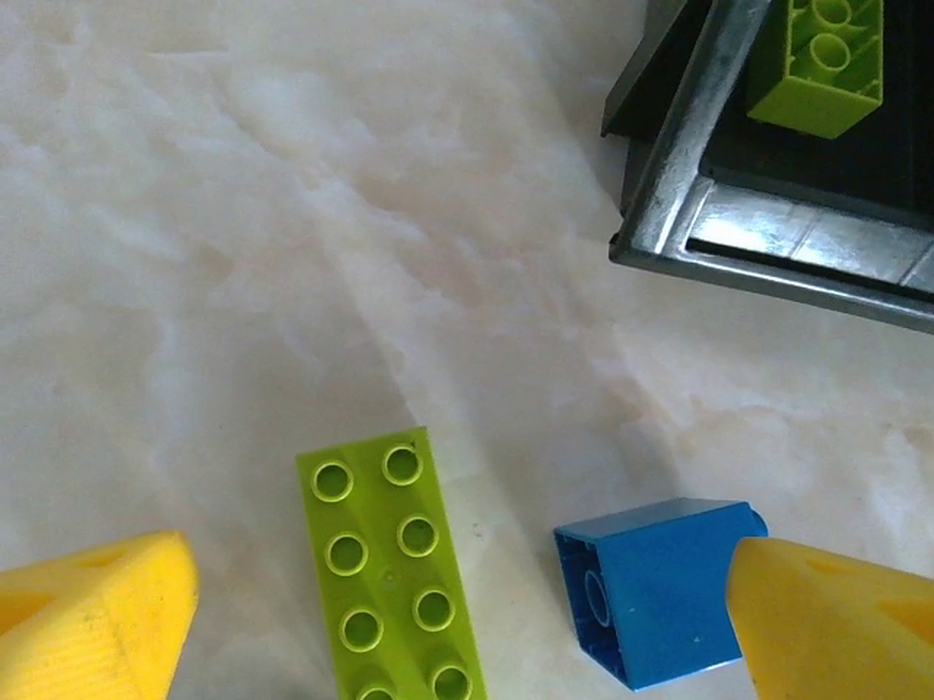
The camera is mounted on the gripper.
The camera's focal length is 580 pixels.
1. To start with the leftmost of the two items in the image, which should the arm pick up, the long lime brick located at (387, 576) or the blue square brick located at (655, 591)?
the long lime brick
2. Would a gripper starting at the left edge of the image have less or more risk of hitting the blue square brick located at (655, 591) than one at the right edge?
less
